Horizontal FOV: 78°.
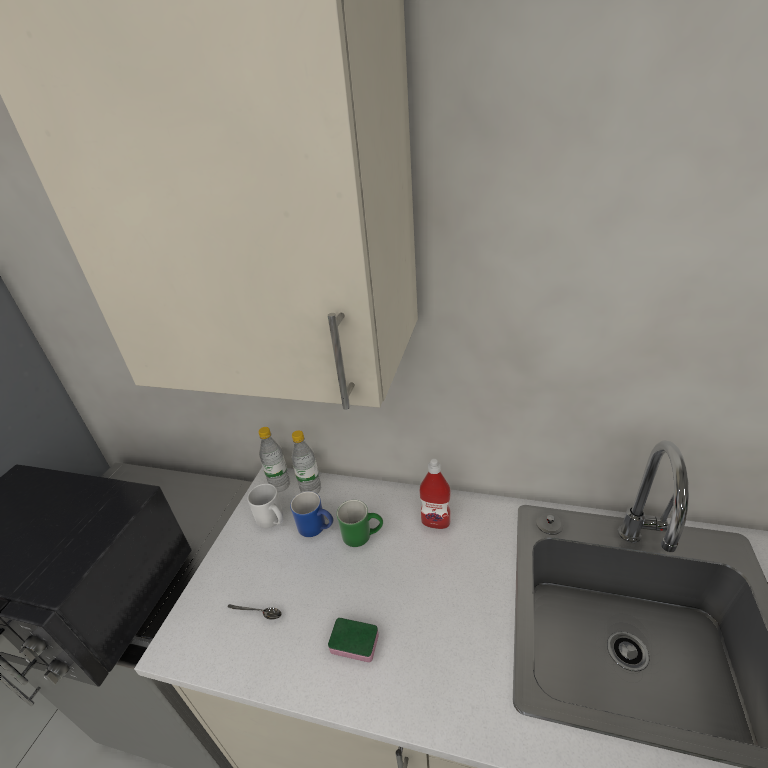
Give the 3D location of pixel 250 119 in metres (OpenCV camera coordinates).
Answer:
(-0.165, -0.327, 0.581)

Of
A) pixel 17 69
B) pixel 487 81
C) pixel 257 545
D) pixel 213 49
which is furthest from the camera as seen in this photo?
pixel 257 545

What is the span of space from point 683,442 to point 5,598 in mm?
1471

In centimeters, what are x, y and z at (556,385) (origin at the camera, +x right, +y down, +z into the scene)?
(39.2, 0.3, 106.6)

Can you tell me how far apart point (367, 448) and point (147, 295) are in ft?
2.396

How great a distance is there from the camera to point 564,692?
105.3cm

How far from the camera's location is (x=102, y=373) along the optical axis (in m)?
1.431

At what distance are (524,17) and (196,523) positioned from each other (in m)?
1.415

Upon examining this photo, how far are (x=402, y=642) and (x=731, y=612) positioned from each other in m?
0.779

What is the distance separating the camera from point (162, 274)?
750 mm

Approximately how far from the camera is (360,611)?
106.9 centimetres

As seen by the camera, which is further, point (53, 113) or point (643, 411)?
point (643, 411)

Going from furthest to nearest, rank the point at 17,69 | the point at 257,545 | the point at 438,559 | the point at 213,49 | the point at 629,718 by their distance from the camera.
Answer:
the point at 257,545
the point at 438,559
the point at 629,718
the point at 17,69
the point at 213,49

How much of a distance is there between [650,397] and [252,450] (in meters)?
1.099

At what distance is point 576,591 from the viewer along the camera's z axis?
1243mm

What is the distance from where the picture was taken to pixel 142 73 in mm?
581

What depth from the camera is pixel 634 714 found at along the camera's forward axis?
39.69 inches

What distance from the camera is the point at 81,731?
1.726 m

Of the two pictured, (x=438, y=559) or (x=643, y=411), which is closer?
(x=643, y=411)

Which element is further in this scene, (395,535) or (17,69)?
(395,535)

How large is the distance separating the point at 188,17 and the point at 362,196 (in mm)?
271

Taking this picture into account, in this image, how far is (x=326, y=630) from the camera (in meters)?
1.040

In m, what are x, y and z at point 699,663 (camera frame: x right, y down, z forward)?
(0.724, 0.642, 1.079)
